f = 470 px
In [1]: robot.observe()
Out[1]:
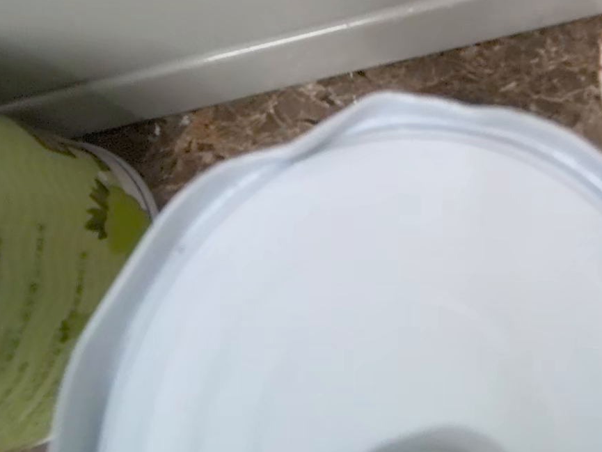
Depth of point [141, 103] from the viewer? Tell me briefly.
Approximately 140 millimetres.
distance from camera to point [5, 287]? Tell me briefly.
Depth: 104 millimetres.
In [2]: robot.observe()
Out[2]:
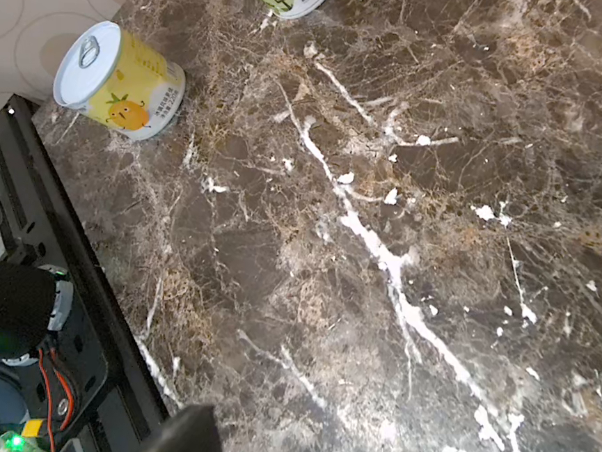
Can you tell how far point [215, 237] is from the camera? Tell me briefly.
Roughly 378 millimetres from the viewpoint.
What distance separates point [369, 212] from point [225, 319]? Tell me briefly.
Straight line: 120 millimetres.
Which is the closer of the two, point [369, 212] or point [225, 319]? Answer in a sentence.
Pretty sure it's point [369, 212].
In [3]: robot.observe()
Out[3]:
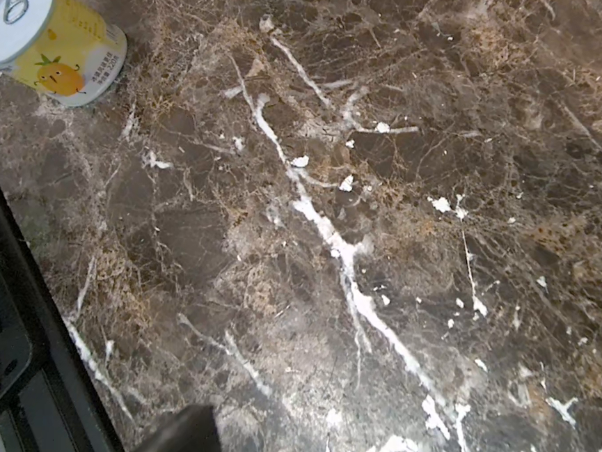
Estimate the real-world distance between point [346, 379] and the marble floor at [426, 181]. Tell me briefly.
Best guess: 108 millimetres.
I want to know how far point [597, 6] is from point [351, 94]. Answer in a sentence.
That's roughly 163 millimetres.
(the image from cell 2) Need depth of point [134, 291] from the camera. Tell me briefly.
413 millimetres, roughly.
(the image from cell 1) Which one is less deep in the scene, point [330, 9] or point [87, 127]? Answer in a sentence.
Point [330, 9] is closer.
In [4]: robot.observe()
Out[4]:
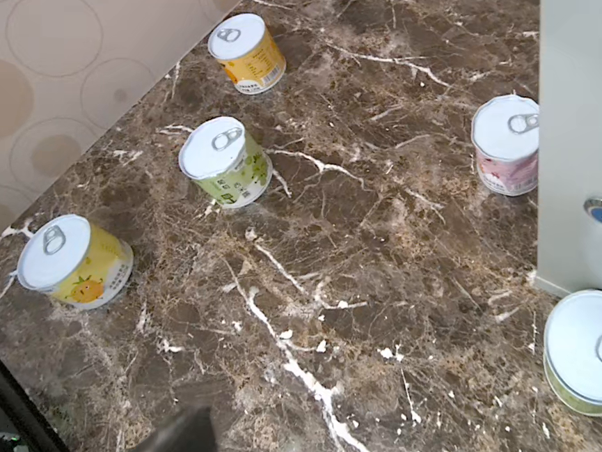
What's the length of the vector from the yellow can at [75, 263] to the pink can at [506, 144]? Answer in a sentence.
The distance is about 432 millimetres.
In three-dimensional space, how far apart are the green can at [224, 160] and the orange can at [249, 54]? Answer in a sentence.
I get 150 millimetres.
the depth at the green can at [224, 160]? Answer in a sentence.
Its depth is about 532 millimetres.
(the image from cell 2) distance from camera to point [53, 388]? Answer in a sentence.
It's about 408 millimetres away.
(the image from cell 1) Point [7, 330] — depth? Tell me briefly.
Depth: 106 millimetres.
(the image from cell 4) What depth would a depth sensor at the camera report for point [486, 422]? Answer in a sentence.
It's roughly 376 millimetres from the lens.
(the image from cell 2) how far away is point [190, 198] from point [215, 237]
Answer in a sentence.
It's about 47 millimetres.
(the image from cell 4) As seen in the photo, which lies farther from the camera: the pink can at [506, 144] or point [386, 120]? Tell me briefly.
Farther: point [386, 120]
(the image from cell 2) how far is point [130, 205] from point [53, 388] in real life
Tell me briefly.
132 millimetres or so.
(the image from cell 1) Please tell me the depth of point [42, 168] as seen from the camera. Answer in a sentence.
That's 117 millimetres.
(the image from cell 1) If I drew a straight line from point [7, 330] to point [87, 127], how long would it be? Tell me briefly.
About 63 millimetres apart.
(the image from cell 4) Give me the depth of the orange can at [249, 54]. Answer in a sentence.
Its depth is about 601 millimetres.
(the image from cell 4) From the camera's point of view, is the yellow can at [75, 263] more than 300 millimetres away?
Yes
